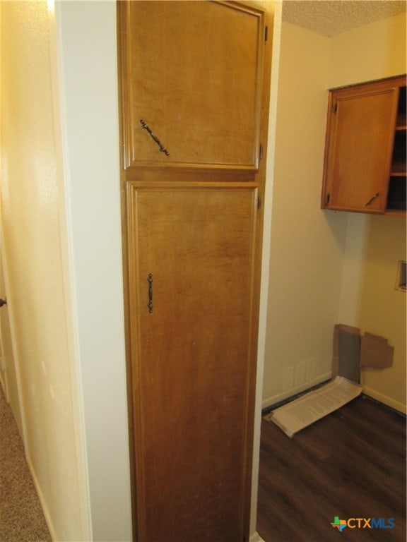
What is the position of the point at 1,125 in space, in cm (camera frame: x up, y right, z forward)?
(68, -95, 176)

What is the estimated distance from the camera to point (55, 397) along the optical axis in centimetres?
129

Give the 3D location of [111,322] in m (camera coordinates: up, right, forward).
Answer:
(-0.14, -0.25, 1.01)

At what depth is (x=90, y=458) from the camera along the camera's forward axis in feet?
3.45

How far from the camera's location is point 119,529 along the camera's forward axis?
3.84ft

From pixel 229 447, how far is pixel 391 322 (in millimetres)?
1887

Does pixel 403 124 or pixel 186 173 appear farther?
pixel 403 124

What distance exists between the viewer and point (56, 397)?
4.17ft

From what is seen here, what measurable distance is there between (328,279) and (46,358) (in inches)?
88.5

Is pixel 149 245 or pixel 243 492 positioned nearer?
pixel 149 245

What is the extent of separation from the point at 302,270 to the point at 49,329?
198 cm

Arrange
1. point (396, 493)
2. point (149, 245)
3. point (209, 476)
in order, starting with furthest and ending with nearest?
point (396, 493)
point (209, 476)
point (149, 245)

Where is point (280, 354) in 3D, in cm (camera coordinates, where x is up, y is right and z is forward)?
(-62, 58, 279)

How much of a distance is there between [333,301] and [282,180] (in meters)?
1.14

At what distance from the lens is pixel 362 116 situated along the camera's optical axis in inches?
95.3

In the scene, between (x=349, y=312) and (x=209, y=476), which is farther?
(x=349, y=312)

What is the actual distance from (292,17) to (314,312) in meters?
1.99

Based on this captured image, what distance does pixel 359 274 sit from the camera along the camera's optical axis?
115 inches

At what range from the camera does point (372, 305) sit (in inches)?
112

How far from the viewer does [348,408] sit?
2773 millimetres

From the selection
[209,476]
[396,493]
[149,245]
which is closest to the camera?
[149,245]

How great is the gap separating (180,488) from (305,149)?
217cm

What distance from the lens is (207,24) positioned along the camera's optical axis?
39.5 inches
